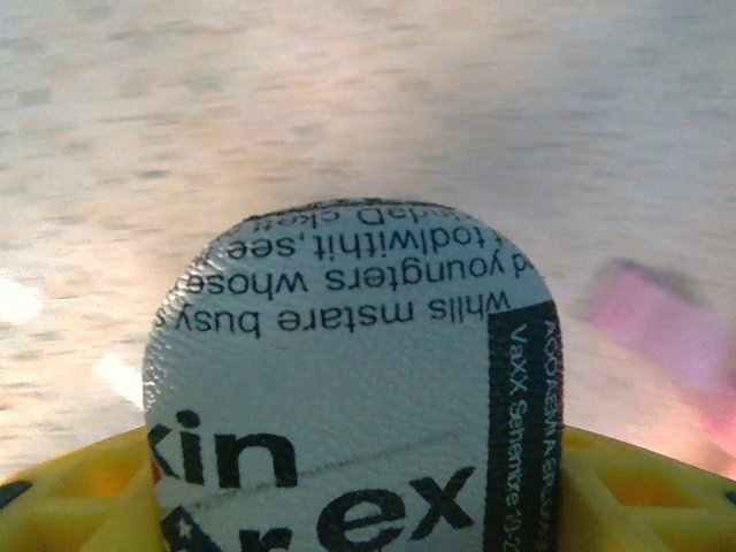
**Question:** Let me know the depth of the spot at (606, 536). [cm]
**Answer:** 5.7 centimetres

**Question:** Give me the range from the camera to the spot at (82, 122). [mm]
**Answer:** 104 millimetres

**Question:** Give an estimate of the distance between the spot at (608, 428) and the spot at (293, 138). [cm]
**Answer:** 17.1 centimetres

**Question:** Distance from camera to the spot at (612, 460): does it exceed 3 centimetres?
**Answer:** yes

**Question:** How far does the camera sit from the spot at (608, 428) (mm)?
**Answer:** 187 millimetres

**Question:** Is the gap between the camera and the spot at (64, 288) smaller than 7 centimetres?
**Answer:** no

